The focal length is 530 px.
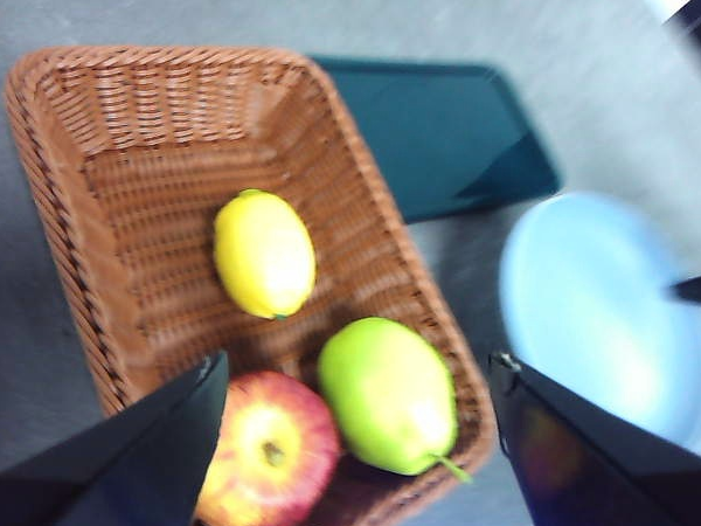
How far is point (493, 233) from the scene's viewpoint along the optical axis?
0.471 m

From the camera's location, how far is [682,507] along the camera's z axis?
59 mm

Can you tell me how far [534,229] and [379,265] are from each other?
171mm

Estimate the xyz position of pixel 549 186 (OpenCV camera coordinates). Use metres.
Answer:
(0.199, -0.077, 0.527)

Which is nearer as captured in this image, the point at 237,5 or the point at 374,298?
the point at 374,298

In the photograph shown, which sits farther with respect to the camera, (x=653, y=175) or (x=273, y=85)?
(x=653, y=175)

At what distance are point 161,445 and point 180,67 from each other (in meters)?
0.292

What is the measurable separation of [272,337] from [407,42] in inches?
13.67

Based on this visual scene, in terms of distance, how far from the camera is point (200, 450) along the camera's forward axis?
0.101 m

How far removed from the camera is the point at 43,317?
0.291 metres

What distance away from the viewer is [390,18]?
53.4cm

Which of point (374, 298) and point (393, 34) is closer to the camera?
point (374, 298)

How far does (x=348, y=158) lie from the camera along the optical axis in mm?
357

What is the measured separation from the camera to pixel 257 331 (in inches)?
12.92

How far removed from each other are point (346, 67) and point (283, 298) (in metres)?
0.259

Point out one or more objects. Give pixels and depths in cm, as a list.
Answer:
- green apple (389, 392): 27.3 cm
- red apple (270, 454): 24.2 cm
- lemon (264, 255): 29.4 cm

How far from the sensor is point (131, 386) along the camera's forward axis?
0.778ft

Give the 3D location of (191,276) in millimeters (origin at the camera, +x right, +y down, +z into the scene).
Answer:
(-96, 8, 323)
